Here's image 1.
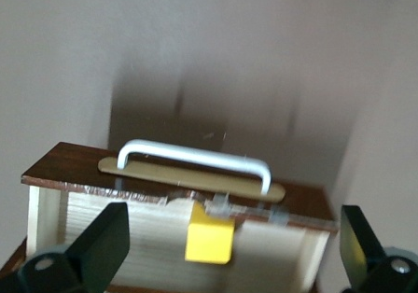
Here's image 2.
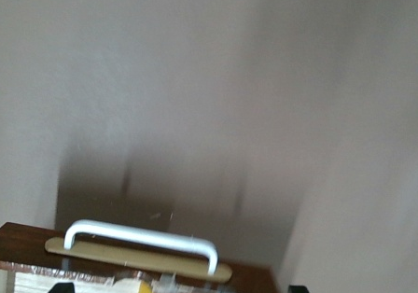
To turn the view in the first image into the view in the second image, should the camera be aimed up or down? up
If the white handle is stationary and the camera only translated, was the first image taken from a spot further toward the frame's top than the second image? no
